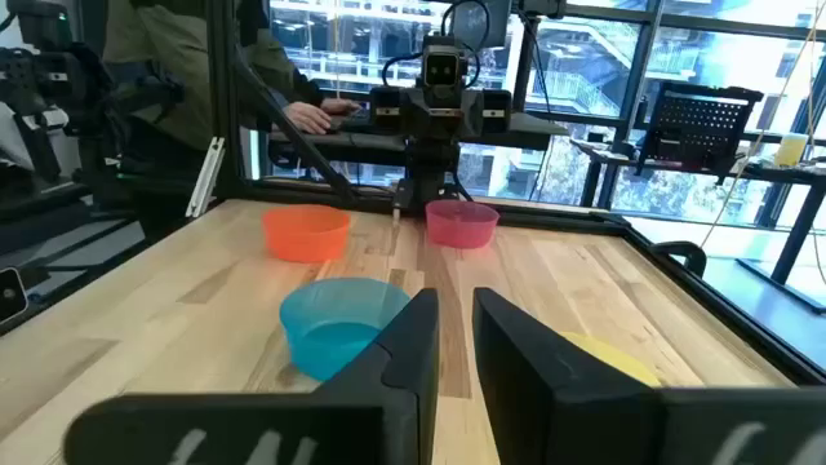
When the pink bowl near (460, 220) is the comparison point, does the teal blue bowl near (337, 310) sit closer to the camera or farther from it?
Closer.
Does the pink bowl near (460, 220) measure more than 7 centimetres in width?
Yes.
